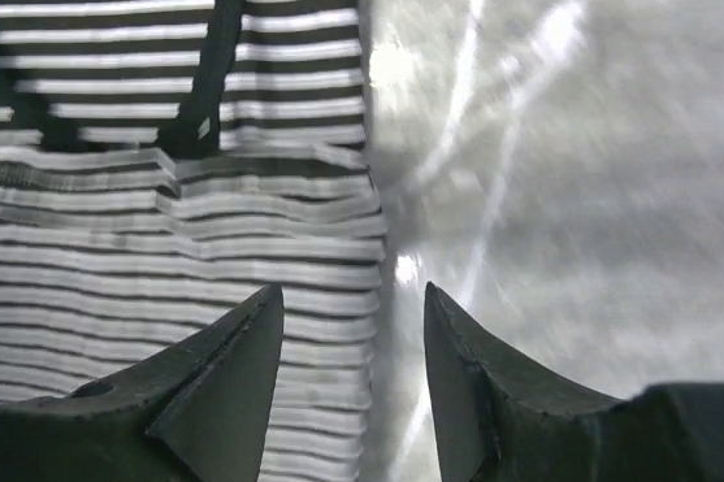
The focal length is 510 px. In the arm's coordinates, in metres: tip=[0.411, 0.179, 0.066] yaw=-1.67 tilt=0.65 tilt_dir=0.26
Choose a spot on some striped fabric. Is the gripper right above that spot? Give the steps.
Striped fabric: at (89, 260)
Spot straight below the gripper: (386, 254)
Offset right in the image ≈ -0.126 m
Offset up in the image ≈ -0.008 m
Image right, in the arm's axes = (cos(yaw), sin(yaw)) = (cos(-1.67), sin(-1.67)) = (-0.099, -0.995)
Image up, in the arm's axes = (-sin(yaw), cos(yaw)) = (0.995, -0.099)
Move = offset right × image right + offset up × image up = -0.126 × (-0.099, -0.995) + (-0.008) × (0.995, -0.099) = (0.005, 0.126) m
Target = tip + move = (0.411, 0.179) + (0.005, 0.126) = (0.416, 0.305) m
Length of the move = √(0.005² + 0.126²) = 0.126 m
Lined up (within 0.02 m)? 0.126 ≥ 0.02, so no
